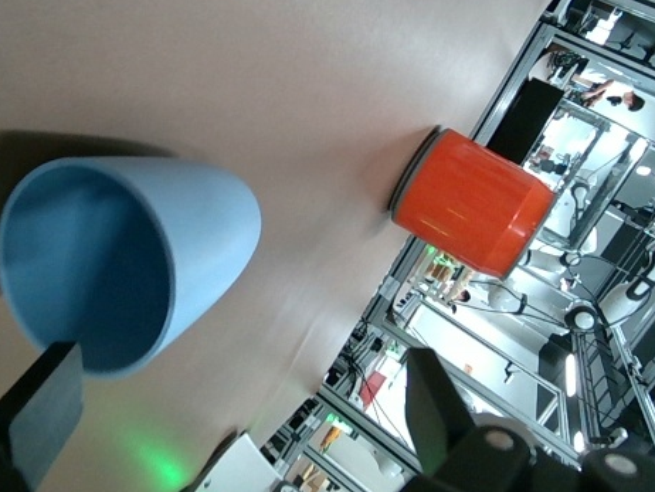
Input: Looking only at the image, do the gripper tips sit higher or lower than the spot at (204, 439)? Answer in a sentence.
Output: In the image, the gripper tips appear higher than the spot at (204, 439).
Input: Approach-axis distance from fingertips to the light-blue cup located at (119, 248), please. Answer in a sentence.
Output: The forward offset of the light-blue cup located at (119, 248) from the gripper's fingertips along the tool axis is 0.094 metres.
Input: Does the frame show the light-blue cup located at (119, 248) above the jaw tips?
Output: Yes.
